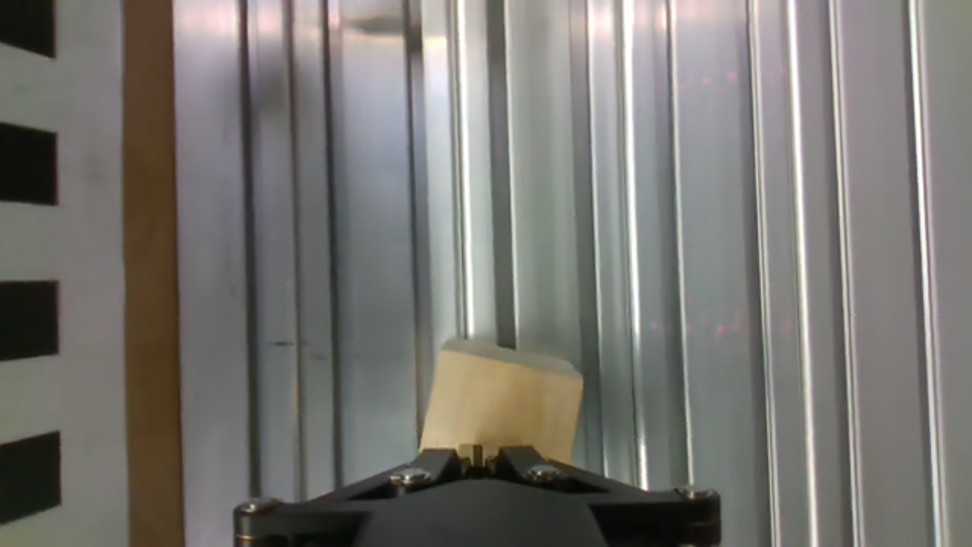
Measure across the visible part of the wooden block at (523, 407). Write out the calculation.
True size ~ 5.8 cm
Edge pixels: (431, 392), (578, 417)
Size in the image = sqrt((578 - 431)**2 + (417 - 392)**2) = 149 px
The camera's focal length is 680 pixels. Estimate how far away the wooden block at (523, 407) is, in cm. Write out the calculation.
Depth = focal length * true size / size in the image = 680 * 5.8 / 149 = 26.5 cm
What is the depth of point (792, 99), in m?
0.330
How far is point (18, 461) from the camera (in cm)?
25.6
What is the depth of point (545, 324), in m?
0.328
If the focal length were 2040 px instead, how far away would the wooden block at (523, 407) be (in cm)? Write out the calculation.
Depth = focal length * true size / size in the image = 2040 * 5.8 / 149 = 79.4 cm
